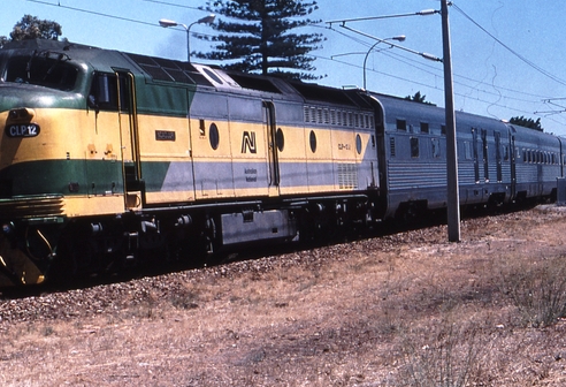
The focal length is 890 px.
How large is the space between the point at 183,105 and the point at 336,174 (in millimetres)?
7737

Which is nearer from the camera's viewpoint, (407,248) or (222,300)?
(222,300)

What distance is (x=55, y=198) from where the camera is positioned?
14.4m

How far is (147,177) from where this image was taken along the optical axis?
16.7 meters

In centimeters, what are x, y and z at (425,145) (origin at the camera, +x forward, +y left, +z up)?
(3181, -501, 169)

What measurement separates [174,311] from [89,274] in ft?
13.2

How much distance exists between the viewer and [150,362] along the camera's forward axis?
32.1 ft

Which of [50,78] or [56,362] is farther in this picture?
[50,78]

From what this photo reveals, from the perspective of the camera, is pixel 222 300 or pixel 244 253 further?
pixel 244 253

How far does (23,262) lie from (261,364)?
6.81 m

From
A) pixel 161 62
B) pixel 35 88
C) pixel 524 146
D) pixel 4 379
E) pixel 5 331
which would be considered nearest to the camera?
pixel 4 379

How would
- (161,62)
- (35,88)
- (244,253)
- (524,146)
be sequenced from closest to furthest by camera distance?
(35,88), (161,62), (244,253), (524,146)

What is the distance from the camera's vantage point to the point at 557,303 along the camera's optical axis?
11254mm

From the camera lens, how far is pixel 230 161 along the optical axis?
19713mm

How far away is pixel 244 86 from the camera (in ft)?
69.2

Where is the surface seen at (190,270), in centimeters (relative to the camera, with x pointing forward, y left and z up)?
(1871, 195, -161)

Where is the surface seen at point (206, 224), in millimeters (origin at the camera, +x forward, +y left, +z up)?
(19270, 1661, -661)

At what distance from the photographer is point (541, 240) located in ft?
80.0

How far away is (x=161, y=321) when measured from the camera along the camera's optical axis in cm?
1293

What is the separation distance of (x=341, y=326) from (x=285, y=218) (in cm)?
1086

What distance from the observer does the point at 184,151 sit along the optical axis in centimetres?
1799

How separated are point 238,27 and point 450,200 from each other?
3579cm

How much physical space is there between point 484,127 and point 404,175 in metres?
10.0
